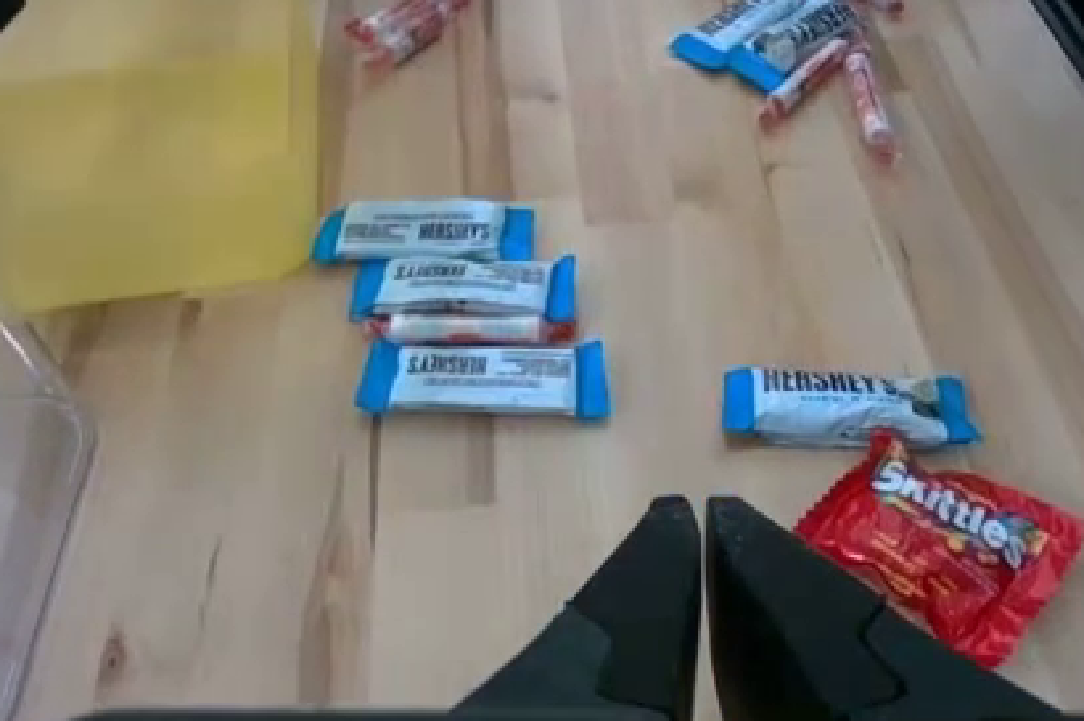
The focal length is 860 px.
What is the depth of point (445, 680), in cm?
27.6
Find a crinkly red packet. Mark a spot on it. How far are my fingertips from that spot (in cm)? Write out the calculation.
Where the fingertips would meet: pixel (702, 532), depth ≈ 11.0 cm
Crinkly red packet: pixel (966, 548), depth ≈ 28.7 cm
Forward = object depth − fingertip depth = 28.7 − 11.0 = 17.7 cm
Right of the fingertips ≈ 10.5 cm
Down from the fingertips ≈ 3.7 cm
Straight-line distance = √(forward² + right² + down²) = √(17.7² + 10.5² + 3.7²) = 20.9 cm
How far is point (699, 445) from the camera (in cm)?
32.5
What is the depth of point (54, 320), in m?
0.36
